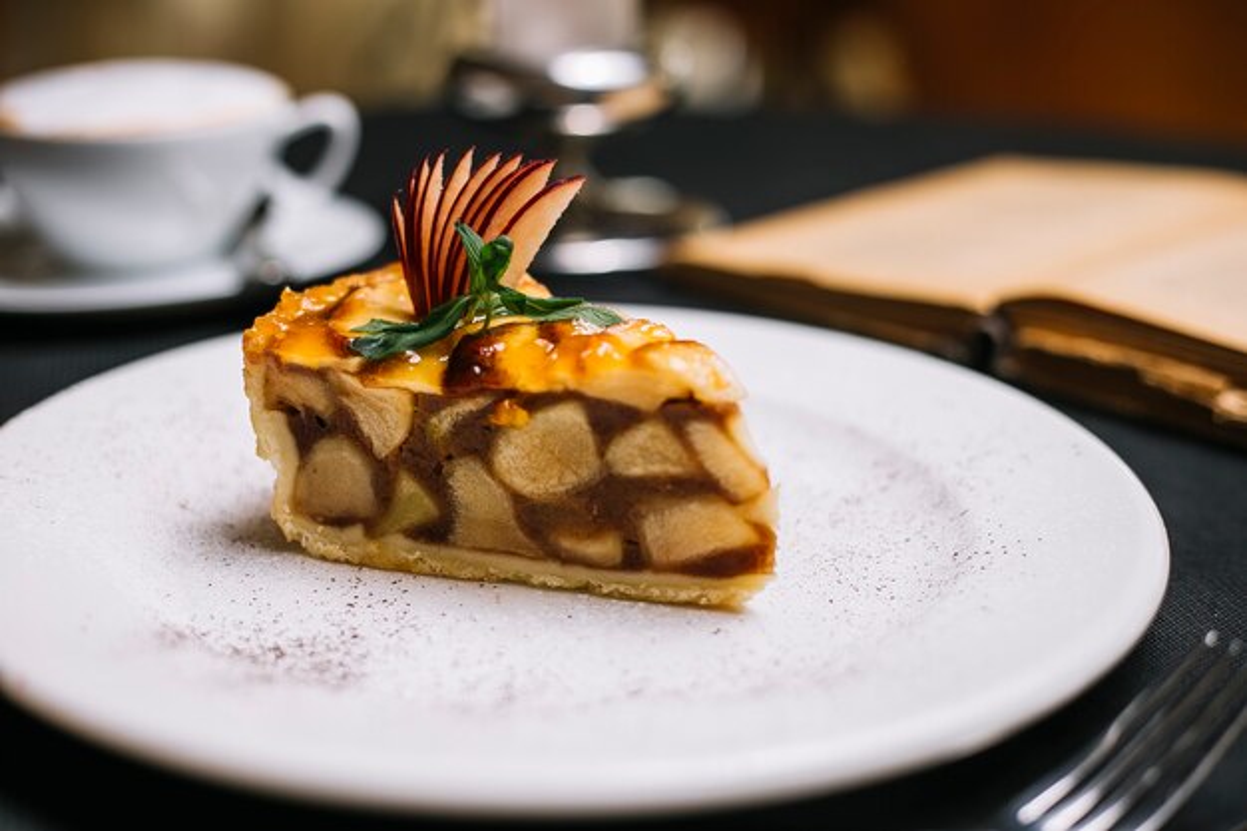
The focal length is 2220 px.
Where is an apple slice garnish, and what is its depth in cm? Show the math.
Location: (477, 208)
Opposite edges: (399, 258), (580, 176)
Span in pixels = sqrt((580 - 399)**2 + (258 - 176)**2) = 199 px
Physical span ~ 4.4 cm
Distance from the camera = focal length * physical span / span in pixels = 2220 * 4.4 / 199 = 49.1 cm
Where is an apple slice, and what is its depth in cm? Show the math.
Location: (415, 242)
Opposite edges: (419, 317), (421, 162)
Span in pixels = sqrt((421 - 419)**2 + (317 - 162)**2) = 155 px
Physical span ~ 3.4 cm
Distance from the camera = focal length * physical span / span in pixels = 2220 * 3.4 / 155 = 48.7 cm
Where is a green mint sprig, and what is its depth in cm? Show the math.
Location: (475, 305)
Opposite edges: (347, 341), (610, 309)
Span in pixels = sqrt((610 - 347)**2 + (341 - 309)**2) = 265 px
Physical span ~ 5.7 cm
Distance from the camera = focal length * physical span / span in pixels = 2220 * 5.7 / 265 = 47.8 cm
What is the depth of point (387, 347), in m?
0.473
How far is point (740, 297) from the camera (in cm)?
64.1
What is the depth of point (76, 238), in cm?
62.0
